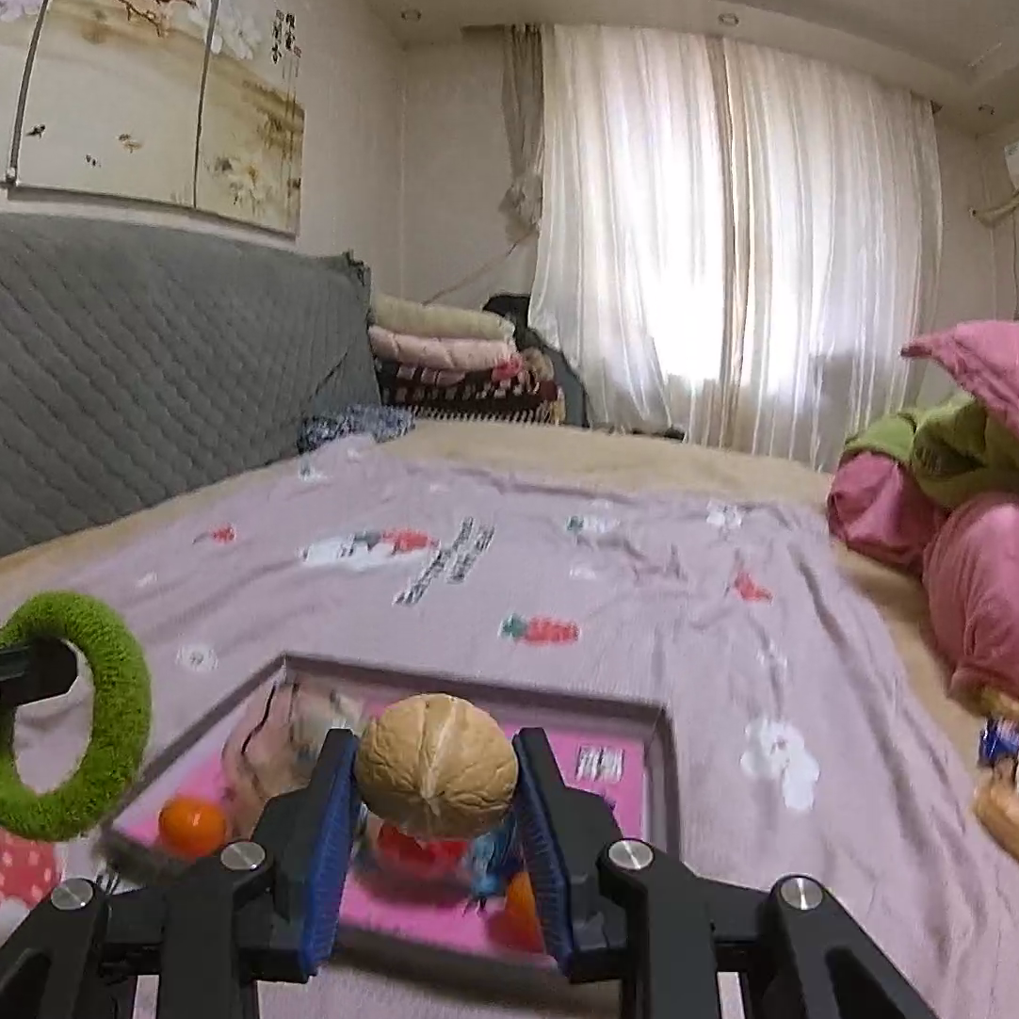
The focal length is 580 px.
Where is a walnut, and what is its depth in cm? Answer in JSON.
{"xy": [439, 768], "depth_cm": 9.8}
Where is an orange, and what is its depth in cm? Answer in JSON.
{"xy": [194, 826], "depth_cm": 27.4}
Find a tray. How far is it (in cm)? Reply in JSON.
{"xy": [661, 739], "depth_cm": 36.5}
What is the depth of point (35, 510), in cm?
72.7
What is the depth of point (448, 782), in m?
0.096
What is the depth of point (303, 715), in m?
0.319
